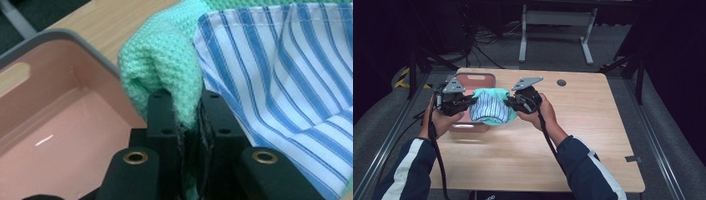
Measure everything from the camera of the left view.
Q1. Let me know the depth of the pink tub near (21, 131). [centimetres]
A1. The z-distance from the camera to the pink tub near (21, 131) is 32.7 centimetres.

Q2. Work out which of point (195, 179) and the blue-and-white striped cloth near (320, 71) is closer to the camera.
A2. Comparing point (195, 179) with the blue-and-white striped cloth near (320, 71), the nearer to the camera is point (195, 179).

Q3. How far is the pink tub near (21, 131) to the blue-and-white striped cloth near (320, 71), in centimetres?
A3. The actual distance between the pink tub near (21, 131) and the blue-and-white striped cloth near (320, 71) is close to 32.0 centimetres.

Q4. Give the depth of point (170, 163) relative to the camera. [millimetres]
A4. In this image, the depth of point (170, 163) is roughly 80 millimetres.

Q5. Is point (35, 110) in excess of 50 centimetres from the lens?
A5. no

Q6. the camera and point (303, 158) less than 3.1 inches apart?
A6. no

